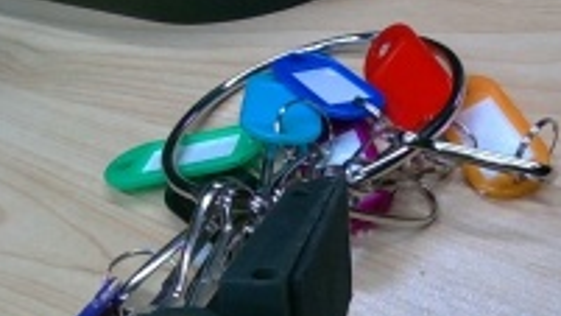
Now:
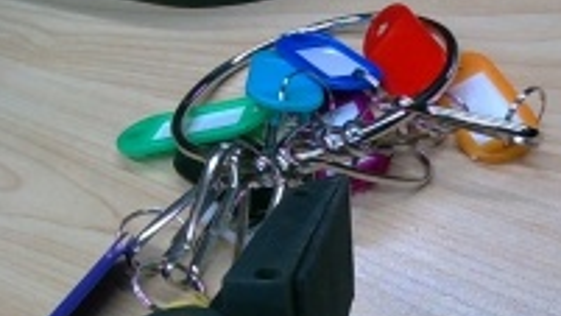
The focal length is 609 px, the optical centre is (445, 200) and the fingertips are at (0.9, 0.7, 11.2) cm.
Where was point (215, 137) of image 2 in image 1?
[208, 169]
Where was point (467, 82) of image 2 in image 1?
[474, 108]
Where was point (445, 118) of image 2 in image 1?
[452, 154]
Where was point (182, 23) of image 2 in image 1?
[176, 41]
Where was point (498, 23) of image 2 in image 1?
[505, 43]
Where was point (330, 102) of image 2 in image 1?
[329, 131]
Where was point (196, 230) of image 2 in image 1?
[189, 273]
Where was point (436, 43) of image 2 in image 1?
[441, 67]
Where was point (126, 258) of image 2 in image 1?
[114, 307]
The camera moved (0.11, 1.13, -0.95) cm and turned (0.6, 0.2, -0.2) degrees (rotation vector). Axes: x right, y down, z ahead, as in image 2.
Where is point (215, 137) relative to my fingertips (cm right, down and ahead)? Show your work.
Match in image 1: (208, 169)
Lens distortion: small
Corrected for the turn = (208, 169) rotated by (-0.6, -0.2, 0.2) degrees = (206, 175)
Parallax in y = 175 - 137 = 38 px
Pixels from centre = 175 - 200 = -25 px
Depth = (focal length · move down - pixels from centre · move ahead) / parallax = (609 · 1.13 - (-25) · (-0.95)) / 38 = (688.17 - 23.75) / 38 = 664.42 / 38 = 17.5 cm
Right of the camera = (x - centre x) · depth / focal length = (215 - 445) · 17.5 / 609 = -6.6 cm
Down from the camera = (y - centre y) · depth / focal length = (137 - 200) · 17.5 / 609 = -1.8 cm
From the fingertips = (right, down, depth) - fingertips = (-6.6, -1.8, 17.5) - (0.9, 0.7, 11.2) = (-7.5, -2.5, 6.3) cm
Would the fingertips close on that exact spot? no
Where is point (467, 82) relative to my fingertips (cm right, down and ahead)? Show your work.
Match in image 1: (474, 108)
Lens distortion: small
Corrected for the turn = (474, 108) rotated by (-0.6, -0.2, 0.2) degrees = (472, 115)
Parallax in y = 115 - 82 = 33 px
Pixels from centre = 115 - 200 = -85 px
Depth = (focal length · move down - pixels from centre · move ahead) / parallax = (609 · 1.13 - (-85) · (-0.95)) / 33 = (688.17 - 80.75) / 33 = 607.42 / 33 = 18.4 cm
Right of the camera = (x - centre x) · depth / focal length = (467 - 445) · 18.4 / 609 = 0.7 cm
Down from the camera = (y - centre y) · depth / focal length = (82 - 200) · 18.4 / 609 = -3.6 cm
From the fingertips = (right, down, depth) - fingertips = (0.7, -3.6, 18.4) - (0.9, 0.7, 11.2) = (-0.2, -4.3, 7.2) cm
Would the fingertips close on that exact spot? no
